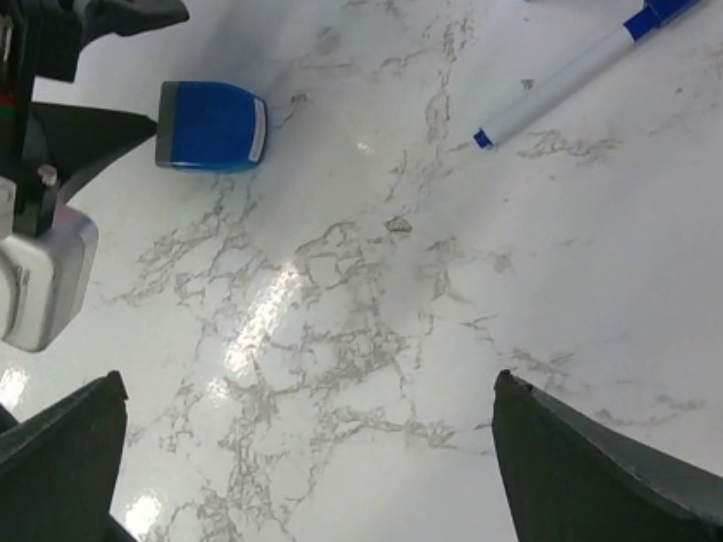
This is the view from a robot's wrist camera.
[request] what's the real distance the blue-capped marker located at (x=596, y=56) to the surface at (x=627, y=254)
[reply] 8.2 centimetres
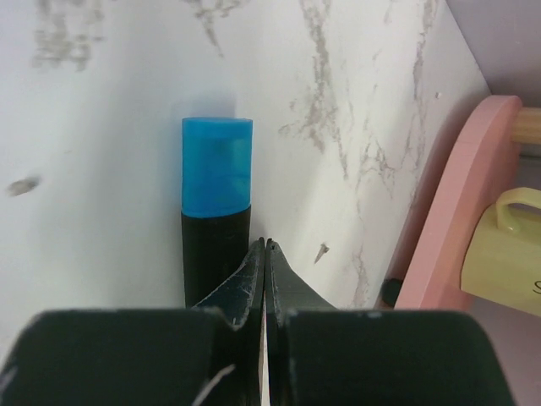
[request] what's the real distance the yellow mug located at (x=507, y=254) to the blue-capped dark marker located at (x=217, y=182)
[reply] 25.3 centimetres
